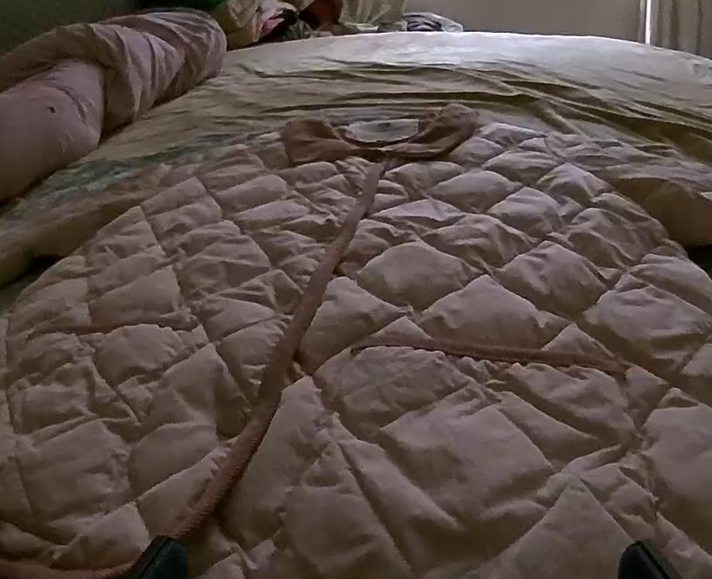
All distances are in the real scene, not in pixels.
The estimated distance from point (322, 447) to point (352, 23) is 101.5 inches.
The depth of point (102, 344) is 11.0 inches.
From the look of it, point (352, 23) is 93.6 inches from the camera.
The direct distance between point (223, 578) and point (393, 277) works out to 7.8 inches.
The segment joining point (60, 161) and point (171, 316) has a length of 30.9 inches.
